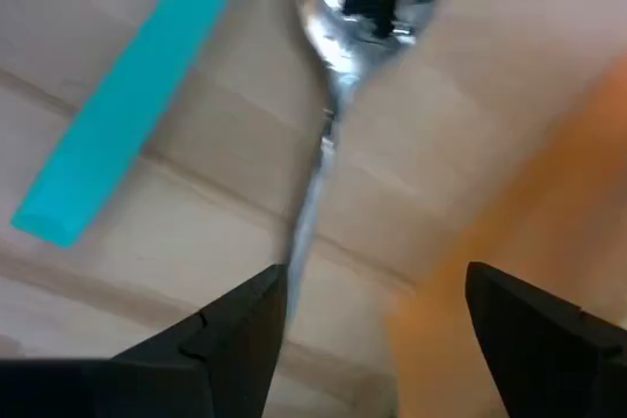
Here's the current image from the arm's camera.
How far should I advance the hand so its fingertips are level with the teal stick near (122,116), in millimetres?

21 millimetres.

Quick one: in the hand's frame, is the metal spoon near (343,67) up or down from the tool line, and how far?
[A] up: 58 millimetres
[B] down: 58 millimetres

A

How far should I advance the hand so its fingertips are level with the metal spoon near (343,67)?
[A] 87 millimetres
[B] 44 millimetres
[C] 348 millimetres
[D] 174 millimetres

B

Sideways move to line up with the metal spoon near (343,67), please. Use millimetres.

Left: 11 millimetres.

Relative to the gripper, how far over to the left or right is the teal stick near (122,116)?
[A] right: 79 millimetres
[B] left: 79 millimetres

B

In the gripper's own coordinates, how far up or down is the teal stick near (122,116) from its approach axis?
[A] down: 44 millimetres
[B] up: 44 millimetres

B

